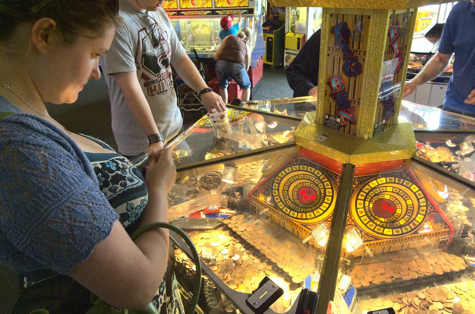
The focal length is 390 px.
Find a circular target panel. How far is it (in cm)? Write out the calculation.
Position in the image: (388, 207)
Endpoints: (350, 206), (426, 208)
Apparent span = √((426 - 350)² + (208 - 206)²) = 76 px
Physical span ≈ 29.7 cm
Depth = focal length × physical span / apparent span = 390 × 29.7 / 76 = 152.4 cm
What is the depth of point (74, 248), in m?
0.895
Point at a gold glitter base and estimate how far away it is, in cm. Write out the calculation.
Position in the image: (357, 146)
Endpoints: (295, 139), (415, 147)
Apparent span = √((415 - 295)² + (147 - 139)²) = 120 px
Physical span ≈ 49.0 cm
Depth = focal length × physical span / apparent span = 390 × 49.0 / 120 = 159.2 cm
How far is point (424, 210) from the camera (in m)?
1.536
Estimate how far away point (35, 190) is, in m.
0.867
